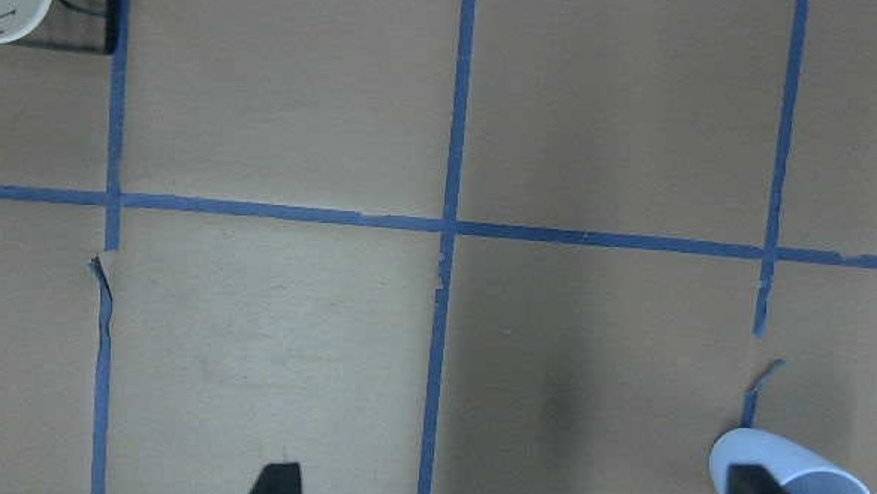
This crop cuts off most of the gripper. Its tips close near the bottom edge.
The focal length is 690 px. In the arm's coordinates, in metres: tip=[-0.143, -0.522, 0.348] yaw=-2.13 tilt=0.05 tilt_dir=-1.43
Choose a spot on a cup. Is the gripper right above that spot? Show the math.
Cup: pixel (828, 491)
Spot straight below the gripper: (454, 274)
Error right in the image ≈ 0.250 m
Error up in the image ≈ -0.143 m
Image right, in the arm's axes = (cos(yaw), sin(yaw)) = (cos(-2.13), sin(-2.13)) = (-0.531, -0.848)
Image up, in the arm's axes = (-sin(yaw), cos(yaw)) = (0.848, -0.531)
Move = error right × image right + error up × image up = 0.250 × (-0.531, -0.848) + (-0.143) × (0.848, -0.531) = (-0.254, -0.136) m
New position = tip + move = (-0.143, -0.522) + (-0.254, -0.136) = (-0.397, -0.658) m
Distance to move = √((-0.254)² + (-0.136)²) = 0.288 m
Lined up (within 0.02 m)? 0.288 ≥ 0.02, so no
